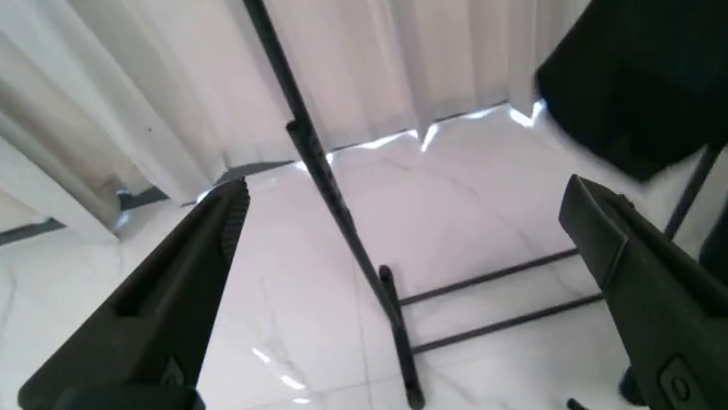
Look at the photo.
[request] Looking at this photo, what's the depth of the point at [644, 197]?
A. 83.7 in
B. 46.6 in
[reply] B
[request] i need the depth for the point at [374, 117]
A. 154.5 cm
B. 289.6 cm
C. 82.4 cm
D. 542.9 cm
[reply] A
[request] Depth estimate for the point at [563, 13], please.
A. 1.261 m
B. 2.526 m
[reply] A
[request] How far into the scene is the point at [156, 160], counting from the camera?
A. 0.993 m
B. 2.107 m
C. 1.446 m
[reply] C
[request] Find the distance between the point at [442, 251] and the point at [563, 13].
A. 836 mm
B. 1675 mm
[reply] A
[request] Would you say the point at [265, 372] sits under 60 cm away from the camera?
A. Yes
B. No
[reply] B
